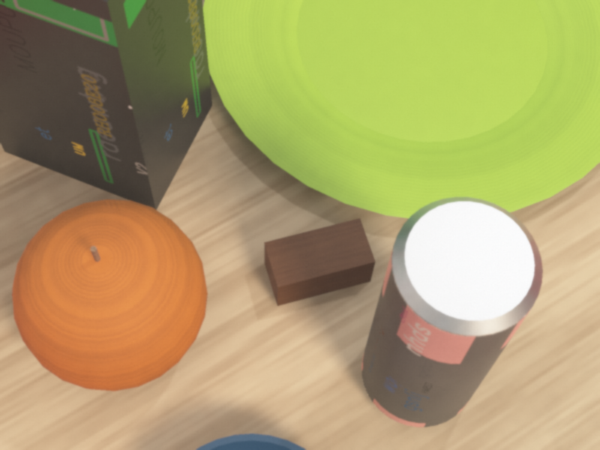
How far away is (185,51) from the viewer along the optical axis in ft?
1.461

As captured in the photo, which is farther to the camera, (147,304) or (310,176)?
(310,176)

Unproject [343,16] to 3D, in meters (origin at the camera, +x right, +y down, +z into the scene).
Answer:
(0.024, -0.116, 0.544)

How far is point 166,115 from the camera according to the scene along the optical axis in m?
0.453

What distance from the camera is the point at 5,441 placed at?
1.447 ft

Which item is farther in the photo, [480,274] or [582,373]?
[582,373]

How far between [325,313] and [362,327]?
19 mm

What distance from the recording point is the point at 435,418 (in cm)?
43.2

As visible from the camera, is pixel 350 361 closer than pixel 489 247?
No

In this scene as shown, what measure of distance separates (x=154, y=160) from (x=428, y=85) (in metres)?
0.159

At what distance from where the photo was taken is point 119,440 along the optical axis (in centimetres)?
44.3

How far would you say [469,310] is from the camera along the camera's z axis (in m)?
0.331

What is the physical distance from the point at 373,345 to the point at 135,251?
4.16 inches

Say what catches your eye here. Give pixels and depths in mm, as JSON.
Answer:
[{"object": "block", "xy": [319, 262], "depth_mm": 457}]

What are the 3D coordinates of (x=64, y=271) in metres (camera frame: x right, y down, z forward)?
(-0.095, 0.019, 0.396)

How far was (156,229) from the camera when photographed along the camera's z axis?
0.413 m

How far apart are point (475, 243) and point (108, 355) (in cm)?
15.7

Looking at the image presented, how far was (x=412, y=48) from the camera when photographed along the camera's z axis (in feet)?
1.758
